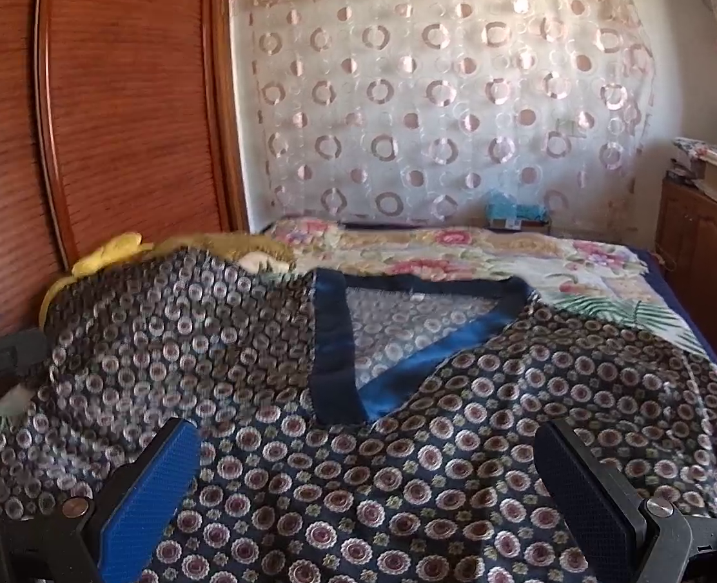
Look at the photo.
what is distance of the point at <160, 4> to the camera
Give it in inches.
Around 35.4 inches
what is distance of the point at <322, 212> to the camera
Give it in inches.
Around 89.9 inches
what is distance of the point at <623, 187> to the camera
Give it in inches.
Around 66.1 inches
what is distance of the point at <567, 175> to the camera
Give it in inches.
Around 70.2 inches
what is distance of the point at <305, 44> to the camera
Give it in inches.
Around 75.0 inches
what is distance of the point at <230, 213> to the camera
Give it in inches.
Around 57.1 inches
